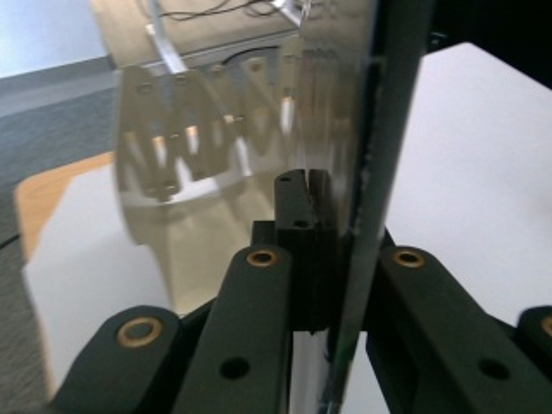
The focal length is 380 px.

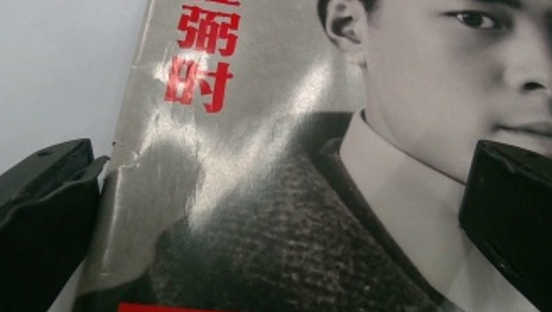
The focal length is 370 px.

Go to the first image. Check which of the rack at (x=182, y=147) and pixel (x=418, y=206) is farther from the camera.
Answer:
pixel (x=418, y=206)
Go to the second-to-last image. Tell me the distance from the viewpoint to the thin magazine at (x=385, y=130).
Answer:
5.2 cm
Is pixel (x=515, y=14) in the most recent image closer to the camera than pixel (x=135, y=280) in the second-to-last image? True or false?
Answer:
true
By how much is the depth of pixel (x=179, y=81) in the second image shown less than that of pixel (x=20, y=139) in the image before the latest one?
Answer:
135.7 cm
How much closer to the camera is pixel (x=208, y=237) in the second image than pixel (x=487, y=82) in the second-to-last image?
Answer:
52.2 cm
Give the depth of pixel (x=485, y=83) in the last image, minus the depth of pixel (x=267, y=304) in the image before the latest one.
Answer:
3.8 cm
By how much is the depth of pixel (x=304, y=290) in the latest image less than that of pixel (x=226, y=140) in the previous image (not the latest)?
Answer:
30.4 cm
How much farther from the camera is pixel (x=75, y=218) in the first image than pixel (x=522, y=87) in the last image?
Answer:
31.1 cm
